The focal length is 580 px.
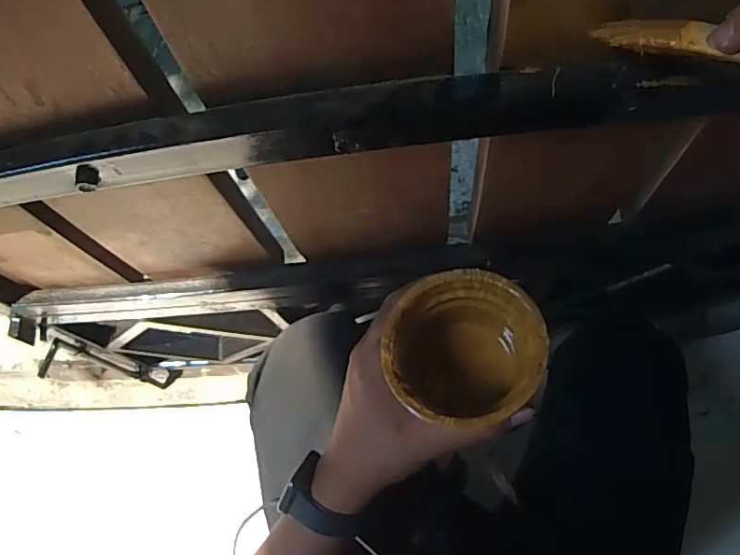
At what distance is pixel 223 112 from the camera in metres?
0.29

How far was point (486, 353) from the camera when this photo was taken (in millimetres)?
358

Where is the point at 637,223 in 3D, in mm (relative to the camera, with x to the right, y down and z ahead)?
(263, -48, 522)

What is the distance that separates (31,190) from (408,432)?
277mm

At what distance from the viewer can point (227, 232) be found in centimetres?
45.7

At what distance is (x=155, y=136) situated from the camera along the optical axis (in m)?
0.30

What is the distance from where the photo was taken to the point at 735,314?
86.2cm

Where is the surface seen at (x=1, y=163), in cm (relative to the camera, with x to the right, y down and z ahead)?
(-23.3, -6.4, 30.3)

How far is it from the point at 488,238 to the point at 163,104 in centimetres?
32.0

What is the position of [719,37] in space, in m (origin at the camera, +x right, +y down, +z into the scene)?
(0.123, -0.081, 0.161)

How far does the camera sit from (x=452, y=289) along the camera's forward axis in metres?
0.33

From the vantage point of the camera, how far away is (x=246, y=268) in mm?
558

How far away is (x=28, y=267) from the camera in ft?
1.62

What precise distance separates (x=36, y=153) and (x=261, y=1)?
7.03 inches

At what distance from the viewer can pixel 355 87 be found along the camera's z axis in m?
0.29
